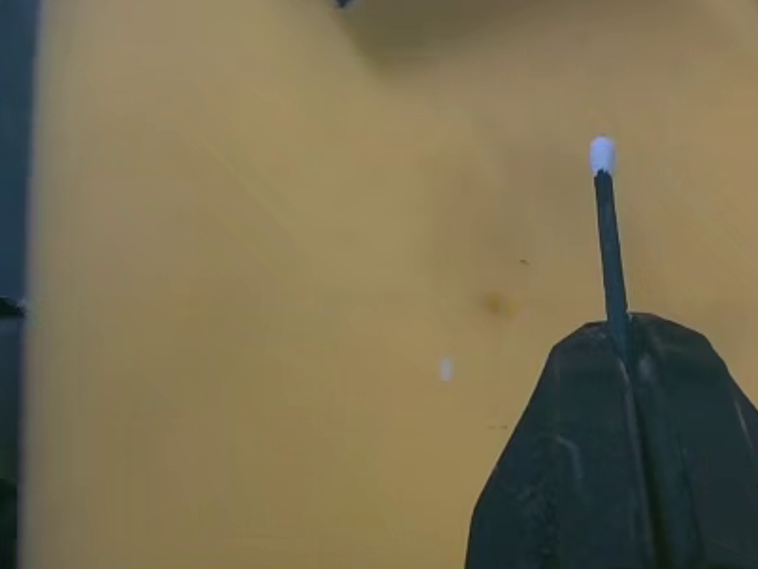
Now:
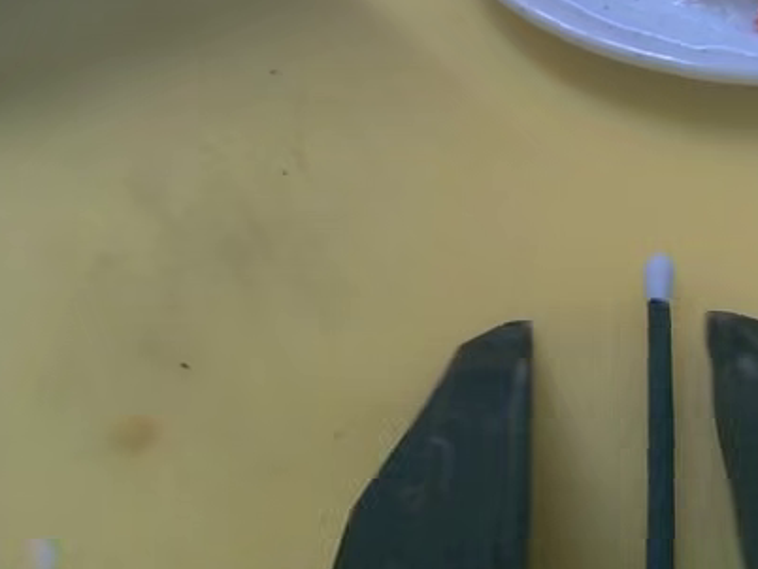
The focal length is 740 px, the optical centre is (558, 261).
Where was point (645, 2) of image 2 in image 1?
out of view
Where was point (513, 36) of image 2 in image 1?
out of view
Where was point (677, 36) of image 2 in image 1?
out of view
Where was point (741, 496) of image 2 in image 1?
on the gripper
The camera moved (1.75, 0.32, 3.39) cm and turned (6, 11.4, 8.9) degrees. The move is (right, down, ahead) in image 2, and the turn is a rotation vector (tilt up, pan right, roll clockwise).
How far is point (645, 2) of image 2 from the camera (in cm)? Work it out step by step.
In image 1: out of view, so can't triangulate
Depth by eye ≈ 13.3 cm
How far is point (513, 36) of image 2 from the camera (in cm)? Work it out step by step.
In image 1: out of view, so can't triangulate
Depth by eye ≈ 15.1 cm
